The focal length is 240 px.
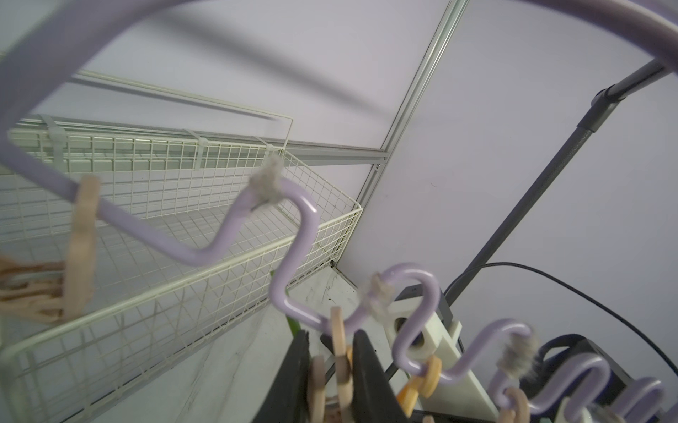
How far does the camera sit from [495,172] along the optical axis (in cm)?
58.8

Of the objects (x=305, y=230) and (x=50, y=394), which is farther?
(x=50, y=394)

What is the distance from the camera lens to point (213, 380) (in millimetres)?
426

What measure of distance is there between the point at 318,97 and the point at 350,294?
0.566 meters

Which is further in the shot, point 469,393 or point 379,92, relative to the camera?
point 379,92

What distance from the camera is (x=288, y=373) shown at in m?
0.070

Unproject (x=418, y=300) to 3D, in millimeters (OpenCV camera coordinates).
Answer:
(53, 56, 164)

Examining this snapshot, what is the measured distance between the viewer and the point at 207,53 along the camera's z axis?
0.743 ft

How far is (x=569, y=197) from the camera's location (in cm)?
52.5

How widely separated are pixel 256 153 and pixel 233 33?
4.78 inches

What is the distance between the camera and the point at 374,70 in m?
0.474

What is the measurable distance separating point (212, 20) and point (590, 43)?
0.668 metres

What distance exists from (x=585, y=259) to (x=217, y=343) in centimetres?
79.1

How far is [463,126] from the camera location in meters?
0.609

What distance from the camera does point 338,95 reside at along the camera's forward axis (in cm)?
42.4

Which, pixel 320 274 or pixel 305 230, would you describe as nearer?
pixel 305 230

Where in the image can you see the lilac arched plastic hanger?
(309, 226)

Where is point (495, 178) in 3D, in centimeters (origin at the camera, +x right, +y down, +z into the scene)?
(37.9, -7.5, 59.0)
